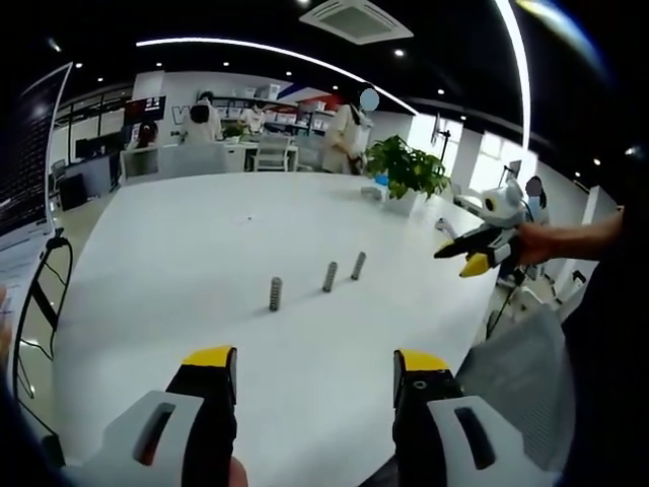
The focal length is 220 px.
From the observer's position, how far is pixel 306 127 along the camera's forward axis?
14.537 feet

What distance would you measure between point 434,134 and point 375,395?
7.412 ft

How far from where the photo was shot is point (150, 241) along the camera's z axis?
38.7cm

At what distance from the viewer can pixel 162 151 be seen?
2.717 ft

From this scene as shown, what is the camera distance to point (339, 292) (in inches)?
14.90

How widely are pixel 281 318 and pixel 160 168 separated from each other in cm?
108.8

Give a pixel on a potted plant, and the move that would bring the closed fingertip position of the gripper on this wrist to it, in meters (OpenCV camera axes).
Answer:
(406,167), offset (0.352, -0.404, 0.661)

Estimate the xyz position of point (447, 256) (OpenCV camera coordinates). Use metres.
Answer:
(0.215, 0.006, 0.313)

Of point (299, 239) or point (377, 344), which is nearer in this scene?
point (377, 344)

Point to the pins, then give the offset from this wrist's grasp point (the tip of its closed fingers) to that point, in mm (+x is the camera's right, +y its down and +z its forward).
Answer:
[330, 277], offset (15, -17, 244)

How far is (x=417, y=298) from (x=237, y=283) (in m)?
0.35

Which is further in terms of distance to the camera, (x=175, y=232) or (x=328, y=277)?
(x=175, y=232)

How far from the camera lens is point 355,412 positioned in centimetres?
19.4

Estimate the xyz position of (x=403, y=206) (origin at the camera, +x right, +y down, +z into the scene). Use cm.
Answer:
(37.3, -20.4, 88.4)

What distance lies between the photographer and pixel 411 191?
0.84 meters

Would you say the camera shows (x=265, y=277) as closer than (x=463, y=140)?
Yes

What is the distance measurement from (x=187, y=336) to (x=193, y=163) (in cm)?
112.2

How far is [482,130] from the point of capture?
361.7cm

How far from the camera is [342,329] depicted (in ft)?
1.00
